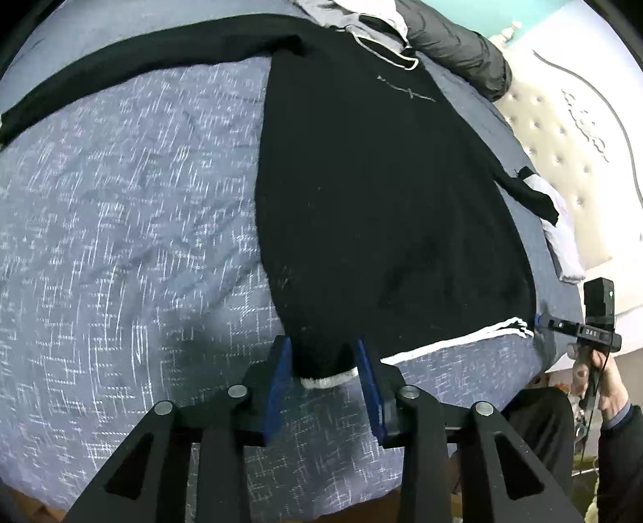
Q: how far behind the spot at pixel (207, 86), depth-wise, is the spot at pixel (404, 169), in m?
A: 0.067 meters.
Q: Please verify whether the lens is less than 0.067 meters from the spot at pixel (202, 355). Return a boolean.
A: False
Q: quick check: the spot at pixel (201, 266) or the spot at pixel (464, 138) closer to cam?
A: The spot at pixel (201, 266).
